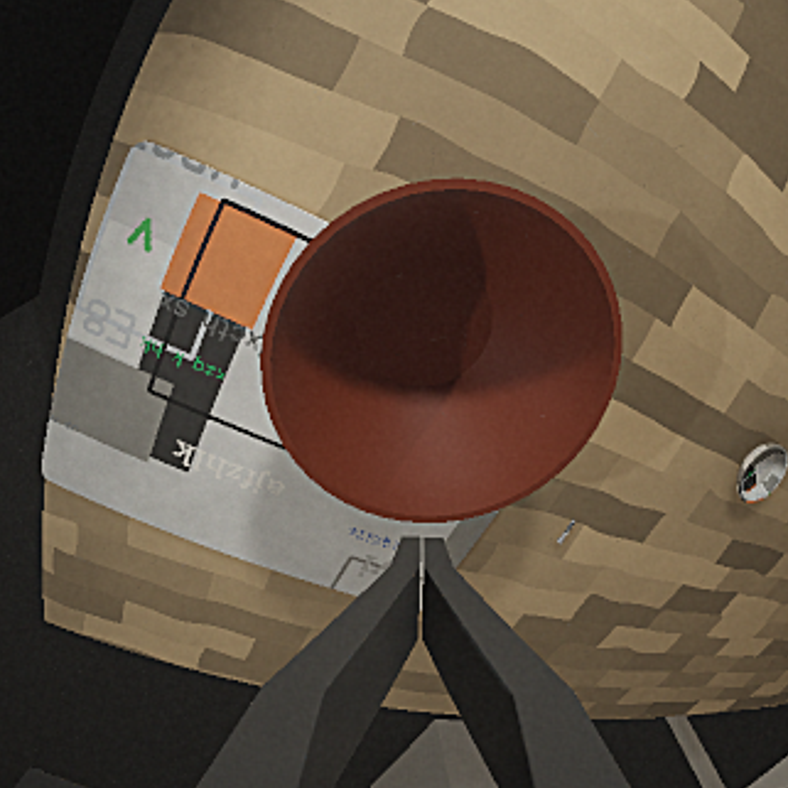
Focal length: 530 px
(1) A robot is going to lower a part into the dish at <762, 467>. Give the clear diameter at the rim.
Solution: ~49 mm.
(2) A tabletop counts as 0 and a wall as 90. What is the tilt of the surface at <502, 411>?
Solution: ~58°.
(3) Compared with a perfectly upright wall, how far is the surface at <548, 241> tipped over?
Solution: ~24°.
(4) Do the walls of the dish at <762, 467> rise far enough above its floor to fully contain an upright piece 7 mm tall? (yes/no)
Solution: Yes.
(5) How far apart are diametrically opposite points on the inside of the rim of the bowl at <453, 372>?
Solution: ~141 mm.
